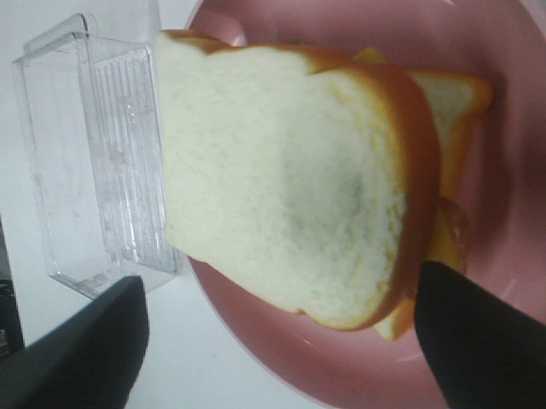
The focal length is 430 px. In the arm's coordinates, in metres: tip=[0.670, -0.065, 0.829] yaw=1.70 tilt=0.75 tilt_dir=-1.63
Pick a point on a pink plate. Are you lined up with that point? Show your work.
Pink plate: at (491, 38)
Where the gripper would land if it went straight down: (330, 268)
Error right in the picture ≈ 0.030 m
Error up in the picture ≈ 0.074 m
Picture right, in the arm's axes = (cos(yaw), sin(yaw)) = (cos(1.70), sin(1.70)) = (-0.129, 0.992)
Picture up, in the arm's axes = (-sin(yaw), cos(yaw)) = (-0.992, -0.129)
Move = error right · picture right + error up · picture up = 0.030 · (-0.129, 0.992) + 0.074 · (-0.992, -0.129) = (-0.077, 0.020) m
New position = tip + move = (0.670, -0.065) + (-0.077, 0.020) = (0.593, -0.045) m
Distance to move = √((-0.077)² + 0.020²) = 0.080 m
Lined up (within 0.02 m)? 0.080 ≥ 0.02, so no
